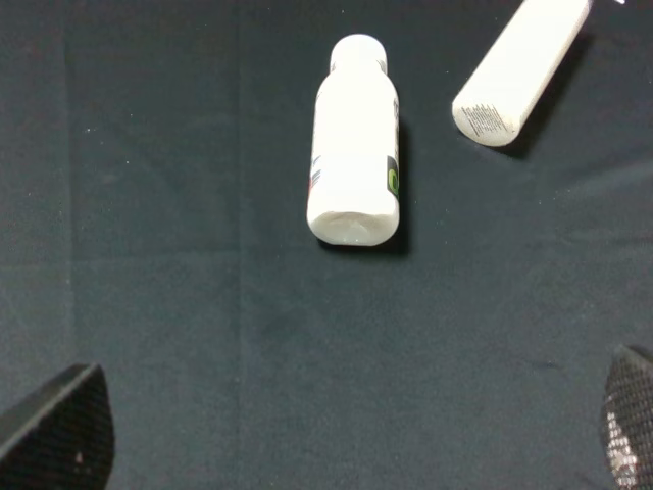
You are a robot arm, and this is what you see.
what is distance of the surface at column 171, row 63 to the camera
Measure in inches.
That's 19.1 inches.
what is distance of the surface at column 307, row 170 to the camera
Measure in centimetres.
That's 43.7 centimetres.
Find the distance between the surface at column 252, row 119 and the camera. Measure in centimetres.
I'd estimate 46.0 centimetres.
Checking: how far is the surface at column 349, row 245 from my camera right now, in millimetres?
406 millimetres or so.
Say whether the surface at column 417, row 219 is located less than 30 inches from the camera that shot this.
Yes
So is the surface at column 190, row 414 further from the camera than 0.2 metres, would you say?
Yes
